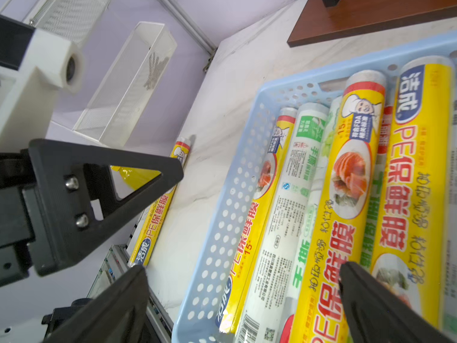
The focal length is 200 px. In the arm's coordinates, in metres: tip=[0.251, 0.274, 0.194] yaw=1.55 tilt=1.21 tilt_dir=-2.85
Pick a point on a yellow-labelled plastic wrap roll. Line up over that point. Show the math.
Yellow-labelled plastic wrap roll: at (320, 323)
Where the gripper would land: (322, 291)
Error right in the image ≈ -0.008 m
Error up in the image ≈ -0.018 m
Image right, in the arm's axes = (cos(yaw), sin(yaw)) = (cos(1.55), sin(1.55)) = (0.021, 1.000)
Image up, in the arm's axes = (-sin(yaw), cos(yaw)) = (-1.000, 0.021)
Move = error right · image right + error up · image up = -0.008 · (0.021, 1.000) + (-0.018) · (-1.000, 0.021) = (0.018, -0.008) m
Goal = tip + move = (0.251, 0.274) + (0.018, -0.008) = (0.269, 0.266) m
Distance to move = √(0.018² + (-0.008)²) = 0.01970 m
Lined up already (within 0.02 m)? 0.01970 < 0.02, so yes
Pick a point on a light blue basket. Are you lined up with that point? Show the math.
Light blue basket: at (304, 86)
Where the gripper would land: (322, 291)
Error right in the image ≈ 0.024 m (measured in the arm's xy plane; from this camera angle, the point appears left of the landing spot)
Error up in the image ≈ 0.225 m
Image right, in the arm's axes = (cos(yaw), sin(yaw)) = (cos(1.55), sin(1.55)) = (0.021, 1.000)
Image up, in the arm's axes = (-sin(yaw), cos(yaw)) = (-1.000, 0.021)
Move = error right · image right + error up · image up = 0.024 · (0.021, 1.000) + 0.225 · (-1.000, 0.021) = (-0.224, 0.029) m
Goal = tip + move = (0.251, 0.274) + (-0.224, 0.029) = (0.027, 0.303) m
Distance to move = √((-0.224)² + 0.029²) = 0.226 m
Lined up (within 0.02 m)? 0.226 ≥ 0.02, so no
